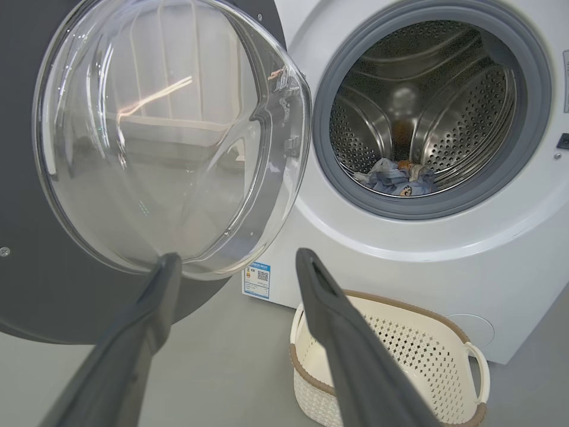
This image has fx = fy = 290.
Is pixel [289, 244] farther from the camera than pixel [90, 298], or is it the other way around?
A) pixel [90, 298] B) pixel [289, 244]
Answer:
B) pixel [289, 244]
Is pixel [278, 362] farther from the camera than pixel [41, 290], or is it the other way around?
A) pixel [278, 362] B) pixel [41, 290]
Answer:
A) pixel [278, 362]
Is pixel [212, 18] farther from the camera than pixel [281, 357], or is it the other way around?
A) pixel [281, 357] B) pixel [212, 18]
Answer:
A) pixel [281, 357]
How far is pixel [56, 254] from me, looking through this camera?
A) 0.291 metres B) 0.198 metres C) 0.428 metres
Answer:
B) 0.198 metres
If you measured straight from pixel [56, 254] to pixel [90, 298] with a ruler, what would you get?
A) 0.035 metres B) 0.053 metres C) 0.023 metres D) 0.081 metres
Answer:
B) 0.053 metres
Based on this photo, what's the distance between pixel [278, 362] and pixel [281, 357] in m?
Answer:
0.013 metres
